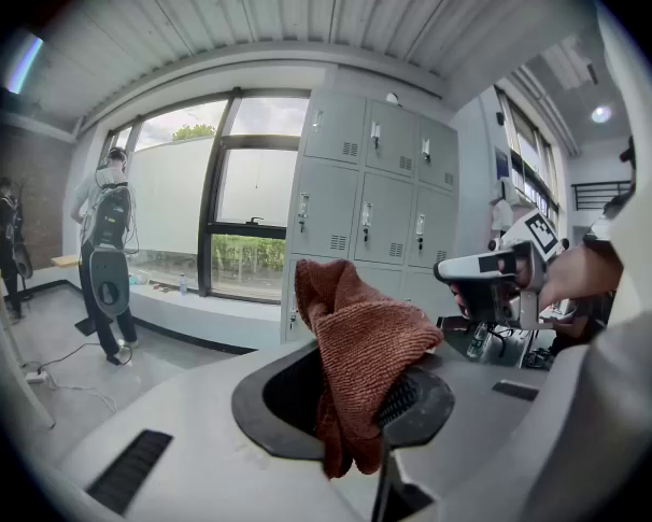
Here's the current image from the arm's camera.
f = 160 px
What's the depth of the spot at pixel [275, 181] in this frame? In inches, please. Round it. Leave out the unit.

52

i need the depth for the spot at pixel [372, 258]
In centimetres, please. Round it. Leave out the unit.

72

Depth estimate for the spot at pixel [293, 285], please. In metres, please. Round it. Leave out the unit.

0.70

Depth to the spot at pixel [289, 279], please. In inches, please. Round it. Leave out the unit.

27

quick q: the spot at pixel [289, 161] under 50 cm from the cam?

no

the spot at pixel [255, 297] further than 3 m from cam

no

